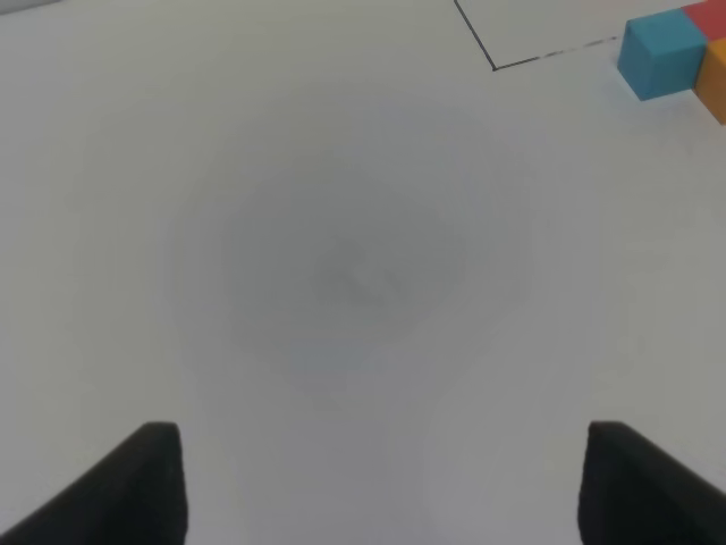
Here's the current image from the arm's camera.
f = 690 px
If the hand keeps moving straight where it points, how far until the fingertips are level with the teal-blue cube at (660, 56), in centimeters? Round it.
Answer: 34 cm.
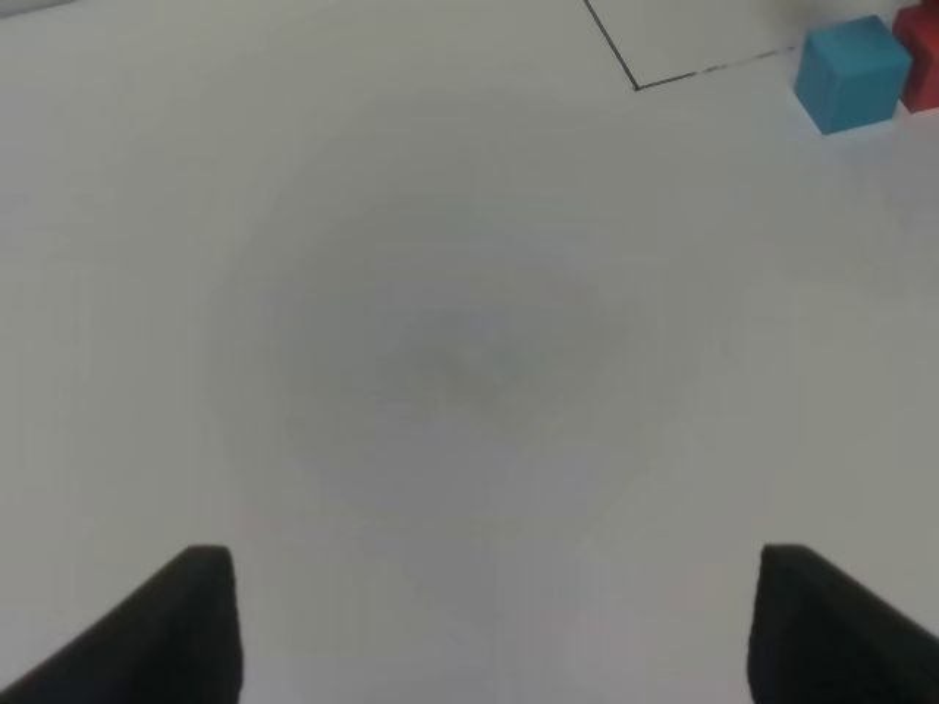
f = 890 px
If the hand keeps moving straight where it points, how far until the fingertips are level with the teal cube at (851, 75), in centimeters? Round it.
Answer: 34 cm.
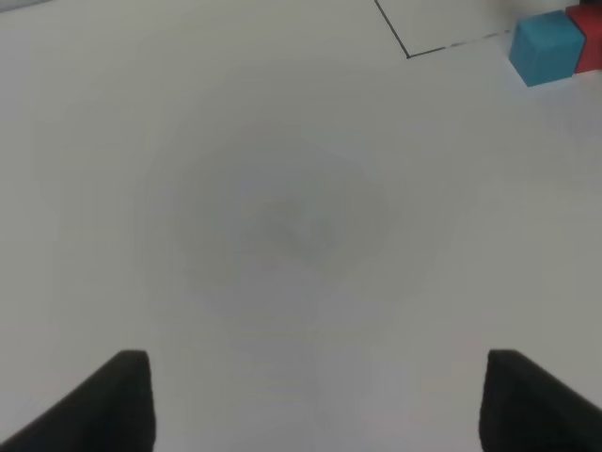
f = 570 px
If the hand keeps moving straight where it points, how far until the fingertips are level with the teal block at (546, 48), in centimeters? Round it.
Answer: 34 cm.
